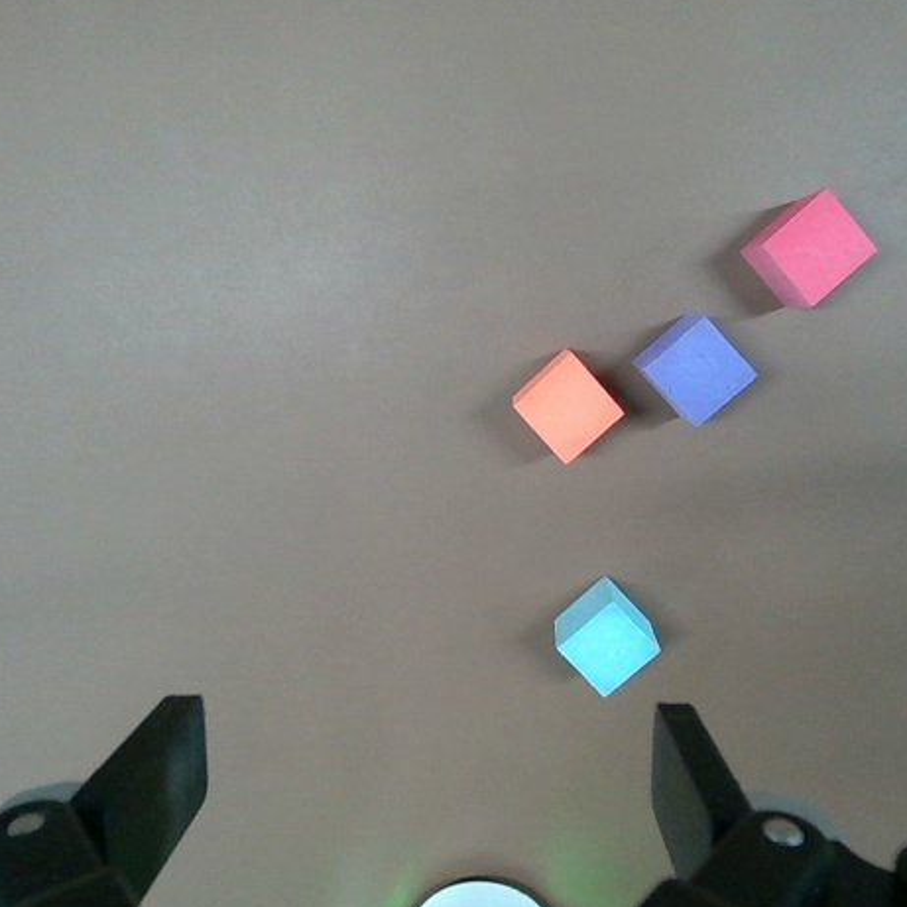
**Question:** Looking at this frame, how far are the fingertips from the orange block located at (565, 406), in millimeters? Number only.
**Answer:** 433

